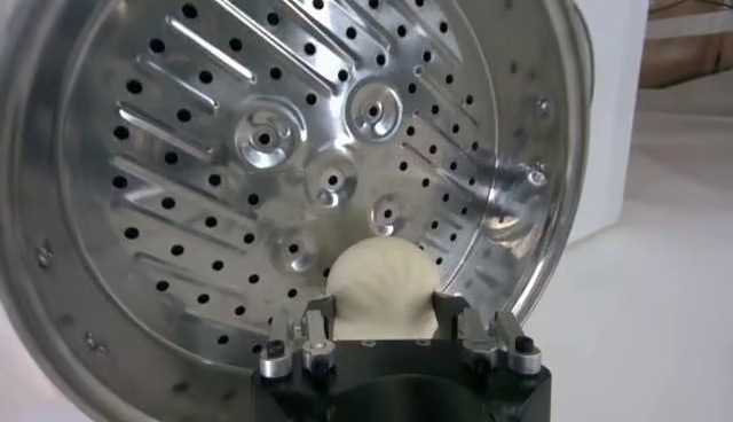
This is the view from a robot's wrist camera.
the perforated tray located at <263, 172> camera range (centimetres): 22
depth at the spot at <566, 132> (centimetres): 25
excess range of the spot at <470, 178> relative to the spot at <53, 284> (centimetres): 15
the spot at <139, 92> depth (centimetres): 18
